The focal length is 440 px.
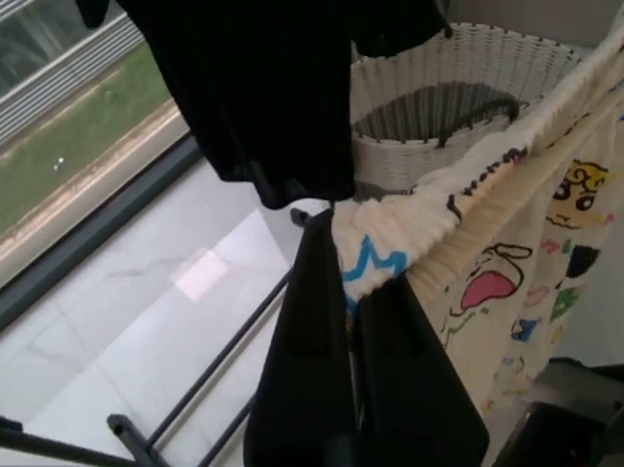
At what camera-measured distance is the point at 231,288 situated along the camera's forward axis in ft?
4.493

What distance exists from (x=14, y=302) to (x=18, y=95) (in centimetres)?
67.6

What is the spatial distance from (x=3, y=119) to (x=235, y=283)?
84.0 centimetres

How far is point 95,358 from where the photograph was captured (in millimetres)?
1328

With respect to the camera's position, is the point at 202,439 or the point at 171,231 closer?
the point at 202,439

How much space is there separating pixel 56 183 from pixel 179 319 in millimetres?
634

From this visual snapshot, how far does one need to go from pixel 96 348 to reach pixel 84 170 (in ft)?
2.026

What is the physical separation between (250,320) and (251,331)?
0.102 feet

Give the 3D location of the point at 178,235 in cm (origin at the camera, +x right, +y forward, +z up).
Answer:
(-47.6, 153.9, -0.8)

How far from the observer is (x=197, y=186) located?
1629 millimetres

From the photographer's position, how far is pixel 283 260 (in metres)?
1.369

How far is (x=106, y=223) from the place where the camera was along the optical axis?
1549mm

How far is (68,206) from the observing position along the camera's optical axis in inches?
58.58

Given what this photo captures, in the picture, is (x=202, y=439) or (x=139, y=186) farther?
(x=139, y=186)

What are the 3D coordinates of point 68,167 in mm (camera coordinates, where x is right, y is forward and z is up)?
(-823, 1444, 224)

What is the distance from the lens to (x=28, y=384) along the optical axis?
131.9 centimetres

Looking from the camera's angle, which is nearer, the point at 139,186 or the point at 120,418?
the point at 120,418

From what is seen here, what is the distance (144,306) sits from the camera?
4.599 ft

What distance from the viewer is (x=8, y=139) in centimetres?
127.8

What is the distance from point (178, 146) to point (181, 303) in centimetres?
65.3

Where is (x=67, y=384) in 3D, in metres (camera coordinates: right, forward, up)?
(-0.742, 1.294, -0.462)
